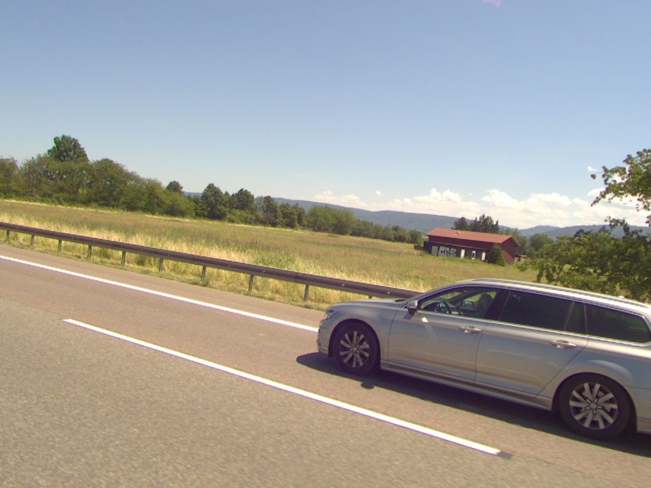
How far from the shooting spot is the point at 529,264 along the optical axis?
2023cm

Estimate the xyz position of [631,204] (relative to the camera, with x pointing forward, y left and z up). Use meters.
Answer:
(19.34, -11.06, 1.36)

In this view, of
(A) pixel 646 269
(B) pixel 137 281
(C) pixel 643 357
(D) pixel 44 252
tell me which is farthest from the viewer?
(D) pixel 44 252

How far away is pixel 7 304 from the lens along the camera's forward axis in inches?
352

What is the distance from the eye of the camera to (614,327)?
531 cm

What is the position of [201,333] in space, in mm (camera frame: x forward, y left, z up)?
(8443, 1905, -1333)

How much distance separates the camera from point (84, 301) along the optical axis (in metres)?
10.3

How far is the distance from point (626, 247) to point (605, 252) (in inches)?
38.1

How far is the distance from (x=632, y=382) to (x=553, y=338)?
2.68ft

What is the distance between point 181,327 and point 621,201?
20.6 m

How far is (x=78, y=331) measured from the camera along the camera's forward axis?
746 centimetres

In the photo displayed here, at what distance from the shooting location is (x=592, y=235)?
22737 mm

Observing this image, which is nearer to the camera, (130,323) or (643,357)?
(643,357)

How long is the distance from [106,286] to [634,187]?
1737 centimetres

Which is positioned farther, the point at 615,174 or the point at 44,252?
the point at 44,252

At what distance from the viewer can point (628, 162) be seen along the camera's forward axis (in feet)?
62.6

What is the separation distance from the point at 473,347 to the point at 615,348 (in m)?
1.42

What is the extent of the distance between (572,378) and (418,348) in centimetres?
170

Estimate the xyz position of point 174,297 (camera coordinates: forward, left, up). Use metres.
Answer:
(12.65, 3.48, -1.18)

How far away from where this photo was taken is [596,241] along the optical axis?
22.8 metres

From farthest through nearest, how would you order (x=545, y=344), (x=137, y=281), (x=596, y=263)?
(x=596, y=263) > (x=137, y=281) > (x=545, y=344)

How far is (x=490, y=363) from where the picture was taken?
5.90 m

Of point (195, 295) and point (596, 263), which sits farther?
point (596, 263)
